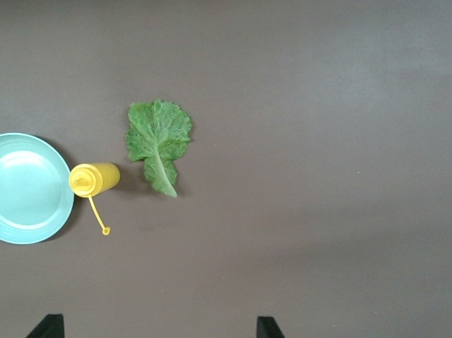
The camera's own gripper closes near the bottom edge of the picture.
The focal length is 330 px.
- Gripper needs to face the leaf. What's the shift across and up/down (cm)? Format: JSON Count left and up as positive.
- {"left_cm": 3, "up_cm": 13}
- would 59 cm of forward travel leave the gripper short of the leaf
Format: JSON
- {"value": false}
